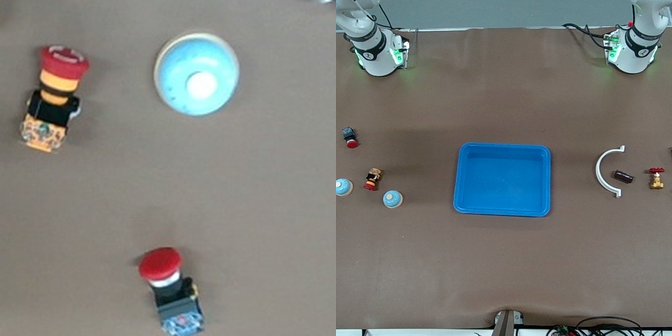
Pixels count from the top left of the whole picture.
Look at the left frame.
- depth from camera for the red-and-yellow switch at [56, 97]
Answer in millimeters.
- approximately 467 mm
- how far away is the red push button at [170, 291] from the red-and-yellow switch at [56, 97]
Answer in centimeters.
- approximately 19.5 cm
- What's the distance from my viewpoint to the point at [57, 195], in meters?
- approximately 0.524 m
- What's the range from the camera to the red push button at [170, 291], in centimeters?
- approximately 53.5 cm
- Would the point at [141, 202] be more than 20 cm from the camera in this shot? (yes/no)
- yes
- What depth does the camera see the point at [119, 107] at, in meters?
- approximately 0.500 m
